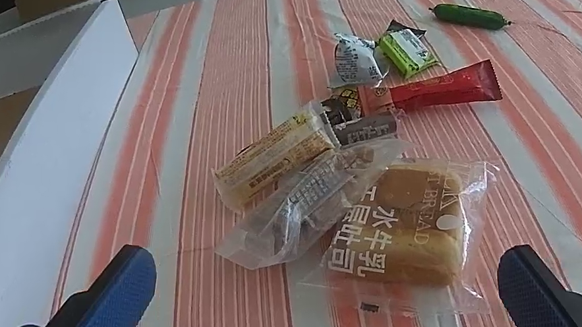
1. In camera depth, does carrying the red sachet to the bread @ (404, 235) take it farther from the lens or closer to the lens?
Closer
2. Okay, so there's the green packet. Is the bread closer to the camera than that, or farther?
Closer
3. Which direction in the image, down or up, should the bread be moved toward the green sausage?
Up
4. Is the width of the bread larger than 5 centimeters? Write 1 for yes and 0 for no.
1
